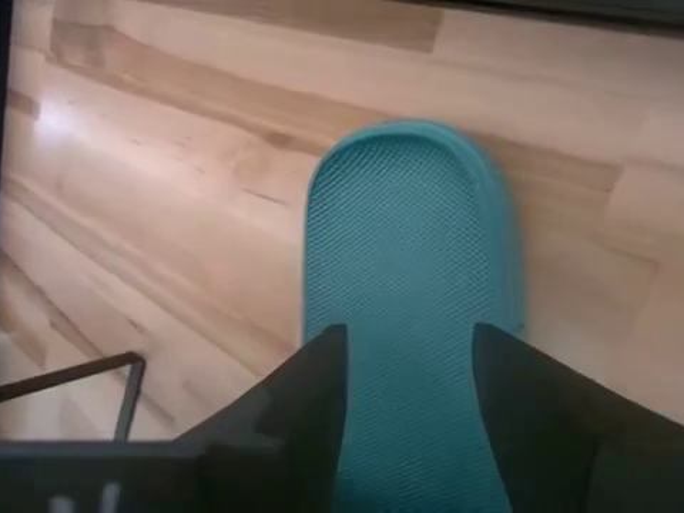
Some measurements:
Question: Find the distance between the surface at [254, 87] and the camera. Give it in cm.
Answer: 22.7 cm

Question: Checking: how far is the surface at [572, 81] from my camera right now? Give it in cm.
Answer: 14.6 cm

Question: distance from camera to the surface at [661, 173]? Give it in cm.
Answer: 13.3 cm

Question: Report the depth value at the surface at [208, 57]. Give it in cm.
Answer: 24.5 cm

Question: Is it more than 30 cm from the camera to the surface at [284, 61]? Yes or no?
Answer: no

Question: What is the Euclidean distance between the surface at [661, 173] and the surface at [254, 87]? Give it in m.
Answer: 0.177 m

